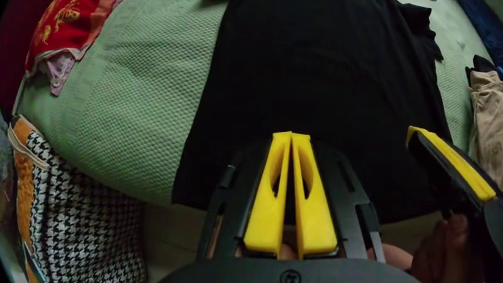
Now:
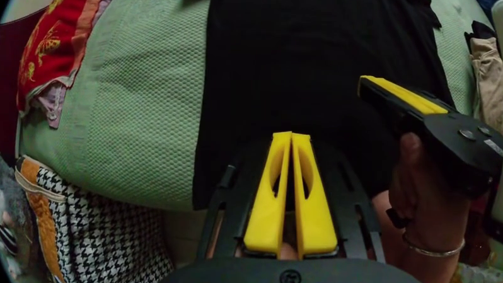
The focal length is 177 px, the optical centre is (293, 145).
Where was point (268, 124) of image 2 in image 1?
[262, 127]
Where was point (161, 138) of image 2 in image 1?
[154, 126]
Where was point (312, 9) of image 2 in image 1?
[321, 28]
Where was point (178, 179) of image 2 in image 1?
[162, 169]
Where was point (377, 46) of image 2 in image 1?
[379, 70]
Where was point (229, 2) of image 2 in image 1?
[244, 10]
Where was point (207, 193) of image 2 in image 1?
[188, 188]
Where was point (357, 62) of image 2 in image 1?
[357, 83]
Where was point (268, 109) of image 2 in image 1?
[264, 115]
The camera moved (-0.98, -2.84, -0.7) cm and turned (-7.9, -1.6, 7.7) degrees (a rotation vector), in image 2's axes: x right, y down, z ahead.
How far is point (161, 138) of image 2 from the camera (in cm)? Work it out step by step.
In image 1: (154, 126)
Lens distortion: too large to triangulate
Depth ≈ 29.7 cm
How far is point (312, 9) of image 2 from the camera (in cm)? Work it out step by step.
In image 1: (321, 28)
Lens distortion: too large to triangulate
Depth ≈ 34.4 cm
